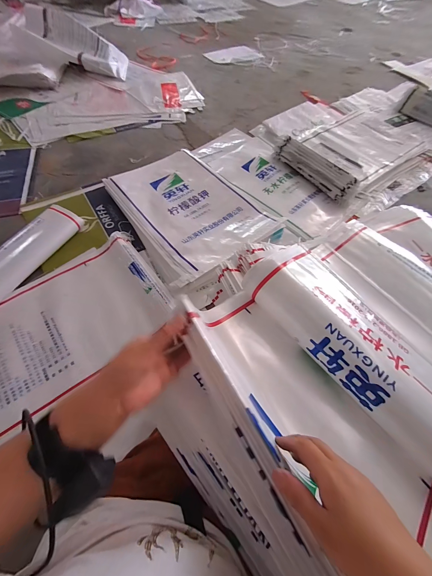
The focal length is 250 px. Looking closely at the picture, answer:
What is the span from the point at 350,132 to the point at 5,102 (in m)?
2.354

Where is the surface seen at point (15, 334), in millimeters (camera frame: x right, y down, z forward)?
(-721, 167, 881)

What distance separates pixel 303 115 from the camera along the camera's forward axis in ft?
5.571

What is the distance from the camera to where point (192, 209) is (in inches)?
46.29

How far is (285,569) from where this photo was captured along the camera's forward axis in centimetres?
29.8

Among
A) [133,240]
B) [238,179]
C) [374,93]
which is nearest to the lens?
[133,240]

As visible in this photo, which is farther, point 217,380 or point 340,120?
point 340,120

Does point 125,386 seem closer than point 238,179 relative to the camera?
Yes

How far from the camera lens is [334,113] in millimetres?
1761

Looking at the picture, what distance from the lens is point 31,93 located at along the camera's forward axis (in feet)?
5.755

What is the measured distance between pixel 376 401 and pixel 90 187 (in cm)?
144.4

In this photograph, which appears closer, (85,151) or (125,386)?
(125,386)

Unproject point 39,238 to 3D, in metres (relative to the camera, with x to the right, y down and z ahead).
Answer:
(-0.757, -0.213, 1.051)

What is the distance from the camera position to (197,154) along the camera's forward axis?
1.505 metres

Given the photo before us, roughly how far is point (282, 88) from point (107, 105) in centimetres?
146.7

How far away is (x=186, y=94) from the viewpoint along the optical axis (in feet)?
6.029

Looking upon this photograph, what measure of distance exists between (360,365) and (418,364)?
6.35 inches

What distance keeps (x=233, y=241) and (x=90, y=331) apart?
2.156 feet

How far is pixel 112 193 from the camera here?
120.1 centimetres

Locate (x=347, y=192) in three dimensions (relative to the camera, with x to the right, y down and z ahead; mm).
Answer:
(675, -493, 1264)

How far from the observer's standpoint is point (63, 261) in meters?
1.062

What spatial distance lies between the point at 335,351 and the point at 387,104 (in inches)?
94.05

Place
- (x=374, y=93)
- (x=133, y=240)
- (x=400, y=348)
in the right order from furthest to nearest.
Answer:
1. (x=374, y=93)
2. (x=133, y=240)
3. (x=400, y=348)
